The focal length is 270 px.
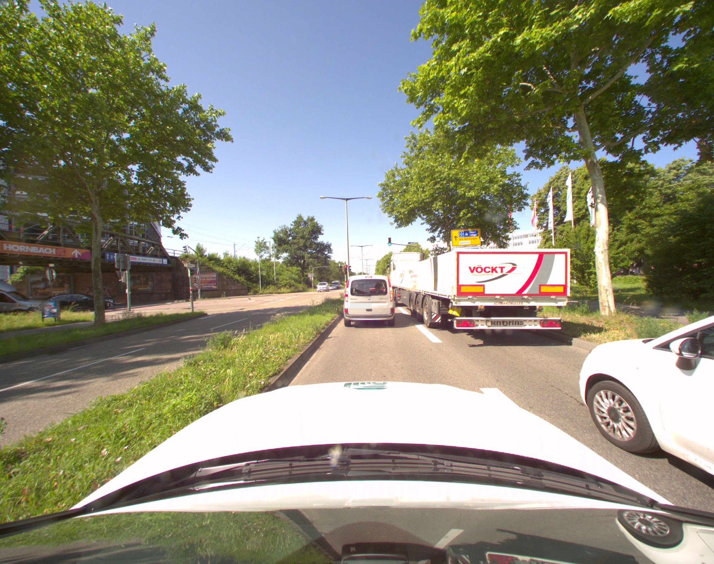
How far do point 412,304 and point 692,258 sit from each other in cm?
1134

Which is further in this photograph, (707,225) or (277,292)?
(277,292)

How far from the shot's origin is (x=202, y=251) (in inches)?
1795

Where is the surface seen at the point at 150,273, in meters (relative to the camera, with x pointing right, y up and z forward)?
(-30.89, 1.05, 39.06)

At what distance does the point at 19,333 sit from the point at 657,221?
36412 millimetres

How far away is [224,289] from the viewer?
4409cm

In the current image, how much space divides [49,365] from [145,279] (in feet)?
132

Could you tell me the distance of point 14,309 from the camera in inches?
781

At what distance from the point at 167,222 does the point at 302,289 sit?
46.4m

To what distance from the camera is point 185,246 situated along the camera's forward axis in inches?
1160

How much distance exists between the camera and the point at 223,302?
29.9 m

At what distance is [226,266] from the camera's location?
156 ft

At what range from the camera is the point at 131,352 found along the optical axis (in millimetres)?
6978

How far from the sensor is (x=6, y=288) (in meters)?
20.0

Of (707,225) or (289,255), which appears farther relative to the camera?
(289,255)

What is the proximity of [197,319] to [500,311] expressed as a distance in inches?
586

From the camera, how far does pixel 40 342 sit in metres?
8.04

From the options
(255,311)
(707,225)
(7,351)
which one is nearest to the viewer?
(7,351)

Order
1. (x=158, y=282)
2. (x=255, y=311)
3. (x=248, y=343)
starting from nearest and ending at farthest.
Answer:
(x=248, y=343)
(x=255, y=311)
(x=158, y=282)

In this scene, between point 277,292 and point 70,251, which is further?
point 277,292

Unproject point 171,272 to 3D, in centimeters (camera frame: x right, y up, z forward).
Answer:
(-2886, 120, 4044)

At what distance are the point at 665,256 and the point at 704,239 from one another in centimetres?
189

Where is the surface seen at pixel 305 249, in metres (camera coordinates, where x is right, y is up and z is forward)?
(-16.25, 8.77, 76.17)
